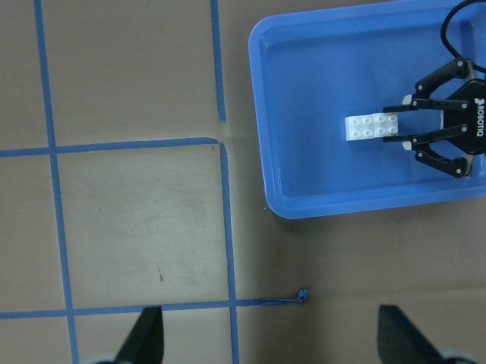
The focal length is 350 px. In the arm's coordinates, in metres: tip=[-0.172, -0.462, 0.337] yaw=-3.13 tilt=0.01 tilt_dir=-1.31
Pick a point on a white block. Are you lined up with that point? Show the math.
White block: at (382, 124)
Going straight down, the gripper lands at: (254, 201)
Error right in the image: about 0.171 m
Error up in the image: about 0.105 m
Image right, in the arm's axes = (cos(yaw), sin(yaw)) = (cos(-3.13), sin(-3.13)) = (-1.000, -0.012)
Image up, in the arm's axes = (-sin(yaw), cos(yaw)) = (0.012, -1.000)
Move = error right * image right + error up * image up = 0.171 * (-1.000, -0.012) + 0.105 * (0.012, -1.000) = (-0.170, -0.107) m
Target = tip + move = (-0.172, -0.462) + (-0.170, -0.107) = (-0.342, -0.569) m
Length of the move = sqrt((-0.170)^2 + (-0.107)^2) = 0.201 m
Lined up (within 0.02 m)? 0.201 >= 0.02, so no
